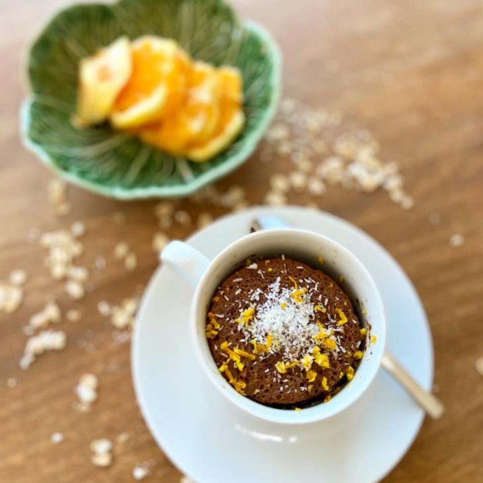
The span of the white saucer @ (251,437) from edge to edge is 150 millimetres.
The span of the white mug @ (304,253) from edge to edge is 85 millimetres.
The span of the chocolate mug cake @ (284,333) from edge to edge is 72 millimetres.
For the white mug @ (304,253) versus the orange slice @ (225,119), closer to the camera is the white mug.
The chocolate mug cake @ (284,333) is at a depth of 349 millimetres.
The white saucer @ (251,437) lies at roughly 392 millimetres from the camera.
In the real scene, the white saucer @ (251,437) and the chocolate mug cake @ (284,333) are separated by 73 millimetres, point to point.
